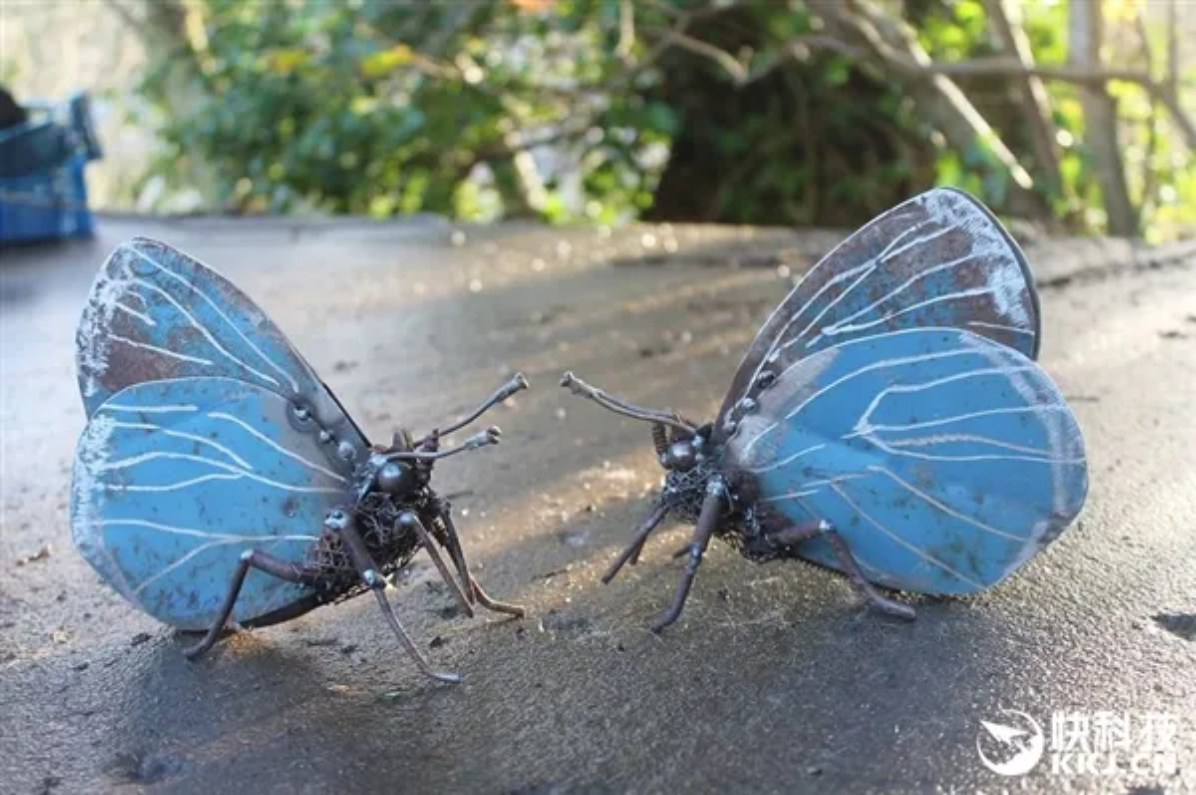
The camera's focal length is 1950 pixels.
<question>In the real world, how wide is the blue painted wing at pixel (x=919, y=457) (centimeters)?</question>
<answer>11.5cm</answer>
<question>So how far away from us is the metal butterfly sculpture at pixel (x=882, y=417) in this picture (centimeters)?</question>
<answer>86.6cm</answer>
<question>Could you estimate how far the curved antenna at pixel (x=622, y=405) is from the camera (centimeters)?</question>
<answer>87.7cm</answer>
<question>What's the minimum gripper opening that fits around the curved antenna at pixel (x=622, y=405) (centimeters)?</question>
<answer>0.6cm</answer>
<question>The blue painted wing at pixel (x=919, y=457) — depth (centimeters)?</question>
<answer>85.9cm</answer>
